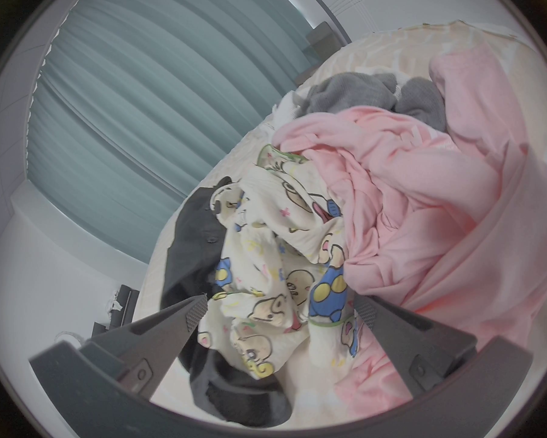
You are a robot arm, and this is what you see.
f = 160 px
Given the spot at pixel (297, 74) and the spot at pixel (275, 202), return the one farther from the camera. spot at pixel (297, 74)
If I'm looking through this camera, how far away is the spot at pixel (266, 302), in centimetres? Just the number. 11.4
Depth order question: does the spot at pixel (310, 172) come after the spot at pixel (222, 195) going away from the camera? no
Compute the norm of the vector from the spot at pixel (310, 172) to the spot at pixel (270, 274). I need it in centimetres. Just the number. 9.2
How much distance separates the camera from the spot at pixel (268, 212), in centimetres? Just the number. 13.0
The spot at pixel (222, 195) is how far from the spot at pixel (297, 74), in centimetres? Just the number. 126.7
